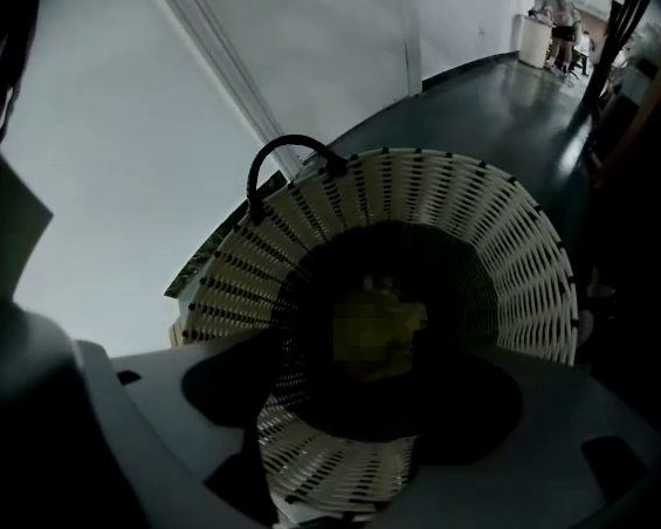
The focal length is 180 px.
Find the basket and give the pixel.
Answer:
(486, 225)

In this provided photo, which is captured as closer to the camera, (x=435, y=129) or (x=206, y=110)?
(x=206, y=110)

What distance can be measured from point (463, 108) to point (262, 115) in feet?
3.718

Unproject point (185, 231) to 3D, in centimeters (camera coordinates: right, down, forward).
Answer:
(-68.2, -14.1, 69.6)

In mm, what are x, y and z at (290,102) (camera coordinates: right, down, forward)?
(-181, -666, 554)

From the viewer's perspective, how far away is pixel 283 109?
0.564m

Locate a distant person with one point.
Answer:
[553,0]

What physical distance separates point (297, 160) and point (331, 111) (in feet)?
0.980

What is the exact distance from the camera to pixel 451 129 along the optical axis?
0.625m

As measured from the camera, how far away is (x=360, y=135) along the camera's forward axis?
785 millimetres

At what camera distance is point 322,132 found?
2.429ft

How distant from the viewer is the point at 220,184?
658mm

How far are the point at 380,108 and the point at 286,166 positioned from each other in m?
0.674

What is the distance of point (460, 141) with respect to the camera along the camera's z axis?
58.8 centimetres

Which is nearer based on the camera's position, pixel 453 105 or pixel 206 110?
pixel 206 110

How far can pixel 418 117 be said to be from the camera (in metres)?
0.711

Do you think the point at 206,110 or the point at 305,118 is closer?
the point at 206,110

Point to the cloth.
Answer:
[380, 322]

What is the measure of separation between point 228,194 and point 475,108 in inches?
58.69

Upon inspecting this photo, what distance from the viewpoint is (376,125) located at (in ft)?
2.547
